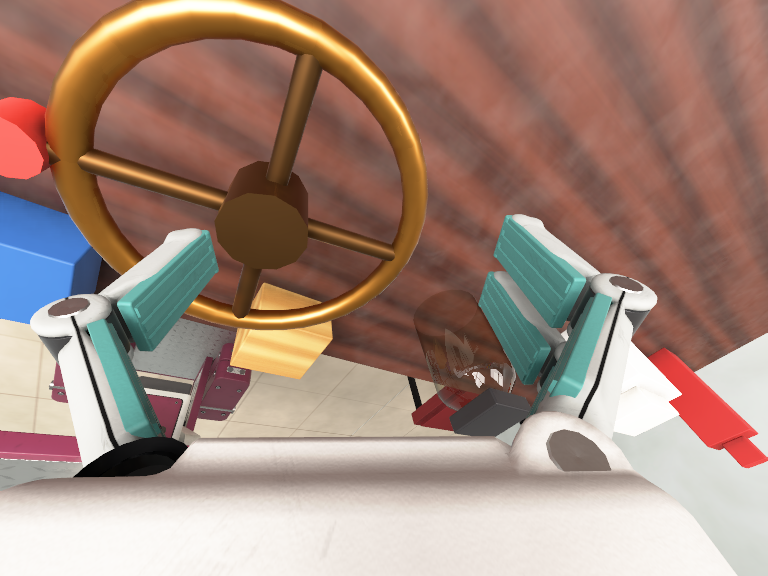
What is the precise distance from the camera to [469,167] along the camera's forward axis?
328 millimetres

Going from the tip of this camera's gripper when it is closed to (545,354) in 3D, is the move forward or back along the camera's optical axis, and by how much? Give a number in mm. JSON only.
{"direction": "back", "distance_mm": 28}

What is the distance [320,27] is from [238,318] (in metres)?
0.180

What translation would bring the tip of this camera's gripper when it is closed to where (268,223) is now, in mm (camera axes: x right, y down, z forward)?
(-50, -23, 37)

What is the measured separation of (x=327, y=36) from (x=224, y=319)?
0.181 meters

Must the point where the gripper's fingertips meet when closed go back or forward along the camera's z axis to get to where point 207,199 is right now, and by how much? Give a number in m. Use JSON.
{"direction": "forward", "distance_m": 0.039}

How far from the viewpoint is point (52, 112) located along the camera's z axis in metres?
0.132

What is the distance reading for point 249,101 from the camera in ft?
0.842

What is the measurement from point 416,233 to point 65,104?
0.574ft

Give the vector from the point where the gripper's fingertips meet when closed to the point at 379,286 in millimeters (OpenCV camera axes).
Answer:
(8, 10, 99)

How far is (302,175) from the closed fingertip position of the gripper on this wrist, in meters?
0.210

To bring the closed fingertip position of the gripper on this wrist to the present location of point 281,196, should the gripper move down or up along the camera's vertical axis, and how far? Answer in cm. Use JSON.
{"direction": "up", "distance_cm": 3.6}

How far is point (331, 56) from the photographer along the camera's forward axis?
5.36 inches

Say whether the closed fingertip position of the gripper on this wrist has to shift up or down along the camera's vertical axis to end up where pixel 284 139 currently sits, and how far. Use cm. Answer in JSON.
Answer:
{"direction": "up", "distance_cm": 6.2}

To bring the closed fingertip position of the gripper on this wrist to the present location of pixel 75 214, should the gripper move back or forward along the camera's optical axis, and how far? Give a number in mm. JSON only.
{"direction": "forward", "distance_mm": 30}

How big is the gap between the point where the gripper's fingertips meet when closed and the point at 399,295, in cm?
30.5

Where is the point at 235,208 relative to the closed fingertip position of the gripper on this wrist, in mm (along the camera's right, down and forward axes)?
(-64, -28, 28)

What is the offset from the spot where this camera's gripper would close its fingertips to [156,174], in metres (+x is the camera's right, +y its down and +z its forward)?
(-0.104, -0.046, 0.029)

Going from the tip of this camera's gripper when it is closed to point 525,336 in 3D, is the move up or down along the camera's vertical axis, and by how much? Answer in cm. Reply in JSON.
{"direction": "down", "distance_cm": 2.8}

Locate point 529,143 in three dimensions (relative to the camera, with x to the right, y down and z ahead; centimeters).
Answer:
(14.9, -14.8, 32.2)
